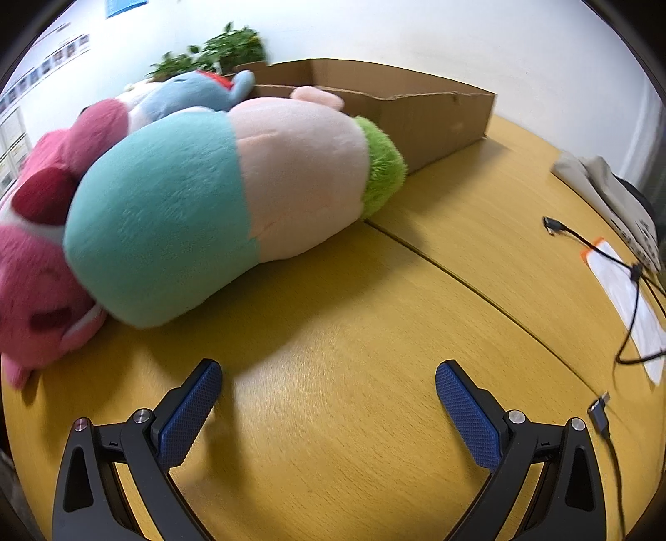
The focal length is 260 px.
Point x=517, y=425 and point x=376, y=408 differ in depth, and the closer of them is point x=517, y=425.
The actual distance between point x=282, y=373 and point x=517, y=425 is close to 4 inches.
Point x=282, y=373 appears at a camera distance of 5 inches.
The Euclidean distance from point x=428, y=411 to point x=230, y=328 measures 4 inches.
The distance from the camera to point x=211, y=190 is 3 inches.
